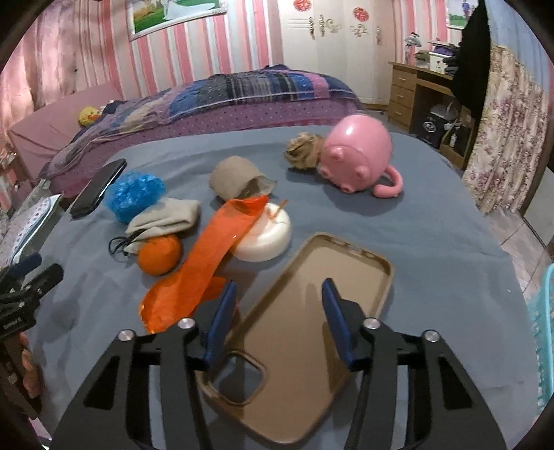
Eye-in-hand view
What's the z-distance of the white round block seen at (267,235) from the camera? 16.7 cm
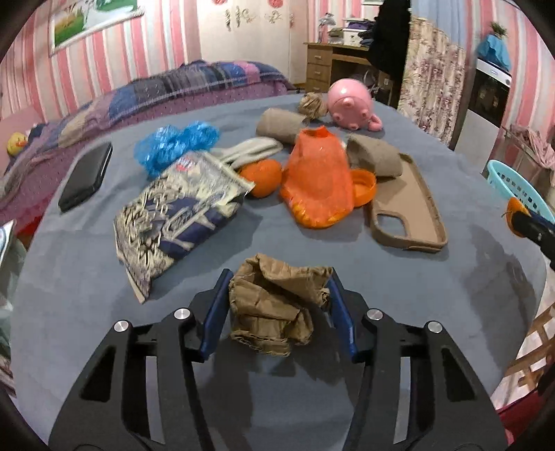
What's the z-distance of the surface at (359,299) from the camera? 8.7 cm
